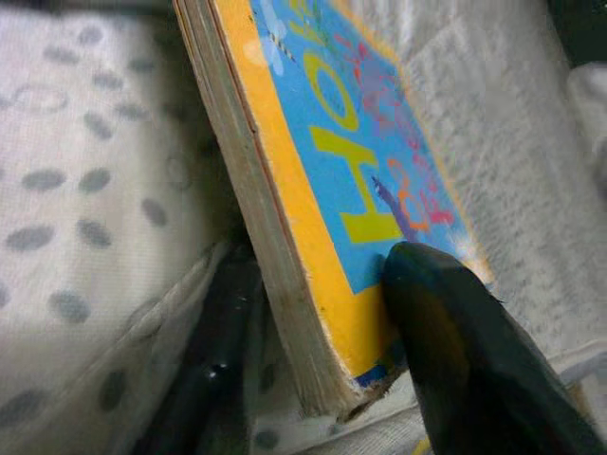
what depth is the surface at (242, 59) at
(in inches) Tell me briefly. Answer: In this image, the depth of the surface at (242, 59) is roughly 3.6 inches.
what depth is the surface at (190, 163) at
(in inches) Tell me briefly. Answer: In this image, the depth of the surface at (190, 163) is roughly 4.3 inches.
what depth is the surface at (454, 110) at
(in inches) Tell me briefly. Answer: In this image, the depth of the surface at (454, 110) is roughly 11.7 inches.
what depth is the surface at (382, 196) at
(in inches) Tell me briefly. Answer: In this image, the depth of the surface at (382, 196) is roughly 5.1 inches.
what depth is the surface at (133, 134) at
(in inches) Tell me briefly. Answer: In this image, the depth of the surface at (133, 134) is roughly 3.9 inches.
